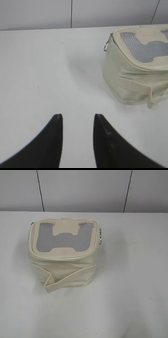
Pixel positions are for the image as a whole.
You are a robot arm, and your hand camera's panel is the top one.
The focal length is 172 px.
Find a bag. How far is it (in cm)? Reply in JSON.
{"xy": [137, 84], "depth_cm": 39.0}
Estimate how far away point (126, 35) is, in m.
0.426
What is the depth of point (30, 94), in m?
0.473
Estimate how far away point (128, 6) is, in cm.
71.5
